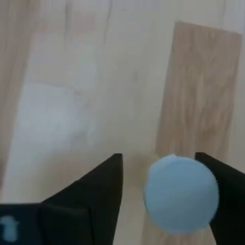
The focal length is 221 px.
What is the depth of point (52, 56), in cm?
13.8
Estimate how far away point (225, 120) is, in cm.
14.3
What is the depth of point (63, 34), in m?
0.140
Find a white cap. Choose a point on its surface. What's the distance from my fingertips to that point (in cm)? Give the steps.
Where the fingertips would meet: pixel (161, 163), depth: about 11.0 cm
White cap: pixel (181, 194), depth: about 7.6 cm
Forward = object depth - fingertip depth = 7.6 - 11.0 = -3.4 cm
Right of the fingertips: about 0.4 cm
Down from the fingertips: about 0.5 cm
Total distance = sqrt(forward^2 + right^2 + down^2) = sqrt((-3.4)^2 + 0.4^2 + 0.5^2) = 3.5 cm
